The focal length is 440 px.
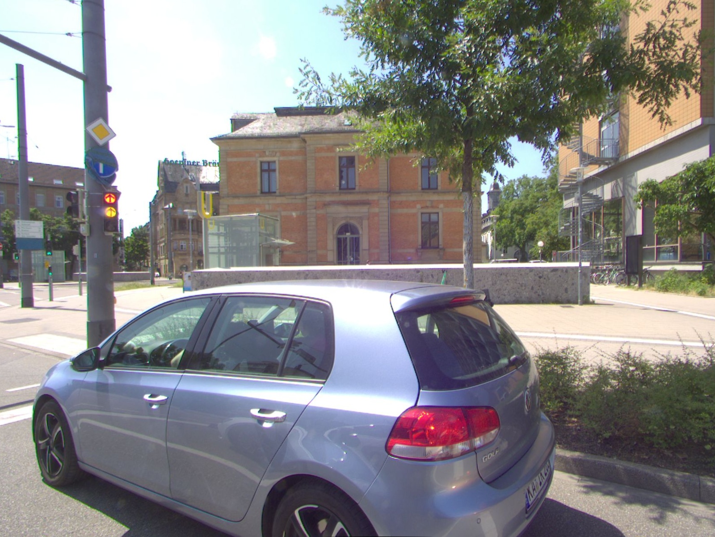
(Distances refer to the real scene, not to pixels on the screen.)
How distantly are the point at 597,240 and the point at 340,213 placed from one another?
18130 mm

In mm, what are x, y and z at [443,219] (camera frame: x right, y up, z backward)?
(6489, 3524, -32887)

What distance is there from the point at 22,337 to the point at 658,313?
55.0 feet

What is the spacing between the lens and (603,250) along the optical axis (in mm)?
27948

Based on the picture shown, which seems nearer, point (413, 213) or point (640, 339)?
point (640, 339)

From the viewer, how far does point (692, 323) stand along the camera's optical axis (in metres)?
9.78

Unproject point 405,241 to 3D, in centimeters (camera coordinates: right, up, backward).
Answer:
(366, 197, -3315)

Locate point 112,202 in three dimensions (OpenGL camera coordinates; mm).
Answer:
(-5052, 1310, -9326)

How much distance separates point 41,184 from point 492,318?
93.2 m

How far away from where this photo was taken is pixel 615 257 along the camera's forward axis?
114ft

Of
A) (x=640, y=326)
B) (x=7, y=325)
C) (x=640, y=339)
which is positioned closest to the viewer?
(x=640, y=339)

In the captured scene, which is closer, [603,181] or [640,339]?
[640,339]

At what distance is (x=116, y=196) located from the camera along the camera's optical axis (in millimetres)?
9357

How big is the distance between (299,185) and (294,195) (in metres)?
0.83

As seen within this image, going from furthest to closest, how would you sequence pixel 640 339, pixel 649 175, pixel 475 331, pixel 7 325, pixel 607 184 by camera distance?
1. pixel 607 184
2. pixel 649 175
3. pixel 7 325
4. pixel 640 339
5. pixel 475 331

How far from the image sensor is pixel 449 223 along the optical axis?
32.8 meters

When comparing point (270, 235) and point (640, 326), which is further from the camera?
point (270, 235)

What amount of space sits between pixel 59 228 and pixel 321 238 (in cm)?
5935

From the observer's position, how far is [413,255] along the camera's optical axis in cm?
3311

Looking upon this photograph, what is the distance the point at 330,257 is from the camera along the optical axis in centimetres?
3284

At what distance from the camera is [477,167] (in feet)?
16.5

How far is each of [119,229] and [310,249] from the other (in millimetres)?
23700

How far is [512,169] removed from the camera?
215 inches
